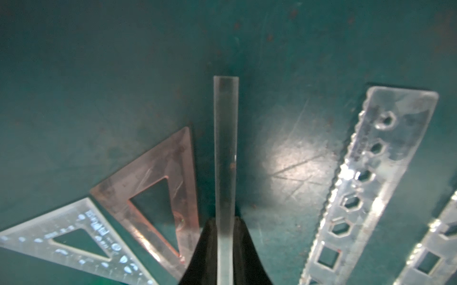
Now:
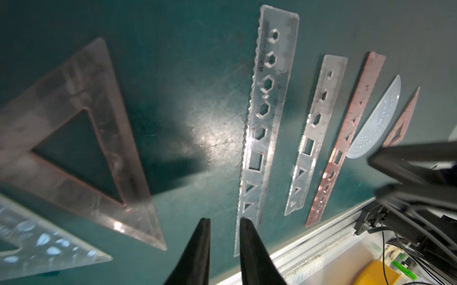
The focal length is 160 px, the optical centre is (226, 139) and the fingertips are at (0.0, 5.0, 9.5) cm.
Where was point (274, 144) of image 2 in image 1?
[363, 245]
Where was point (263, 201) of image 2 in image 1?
out of view
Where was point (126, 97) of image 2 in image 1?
[198, 170]
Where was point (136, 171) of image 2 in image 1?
[194, 231]
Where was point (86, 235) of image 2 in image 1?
[149, 267]
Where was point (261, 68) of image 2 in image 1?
[356, 158]
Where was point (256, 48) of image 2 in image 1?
[353, 134]
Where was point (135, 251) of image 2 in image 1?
out of view
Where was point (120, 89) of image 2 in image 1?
[194, 164]
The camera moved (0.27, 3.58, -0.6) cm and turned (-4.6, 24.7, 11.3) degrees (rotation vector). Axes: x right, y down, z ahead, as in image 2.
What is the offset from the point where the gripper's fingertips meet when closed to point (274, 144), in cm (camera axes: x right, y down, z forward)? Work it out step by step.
Same point in image 1: (363, 245)
Lens distortion: small, but non-square pixels can throw off triangulation
Estimated depth ≈ 13.8 cm
Right of the camera = (x − centre x) × depth ÷ focal length = (274 − 226) × 13.8 ÷ 160 = 4.1 cm
Down from the camera = (y − centre y) × depth ÷ focal length = (144 − 139) × 13.8 ÷ 160 = 0.4 cm
From the fingertips = (right, down, depth) − fingertips = (4.1, 0.4, 13.8) − (0.0, 5.0, 9.5) = (4.1, -4.6, 4.3) cm
Would the fingertips close on that exact spot? no
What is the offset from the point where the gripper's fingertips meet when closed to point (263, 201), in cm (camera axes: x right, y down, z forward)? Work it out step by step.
Same point in image 1: out of view, so can't triangulate
Estimated depth ≈ 16.1 cm
Right of the camera ≈ 3.7 cm
Down from the camera ≈ 5.9 cm
From the fingertips = (right, down, depth) − fingertips = (3.7, 5.9, 16.1) − (0.0, 5.0, 9.5) = (3.7, 0.9, 6.6) cm
Would the fingertips close on that exact spot? no
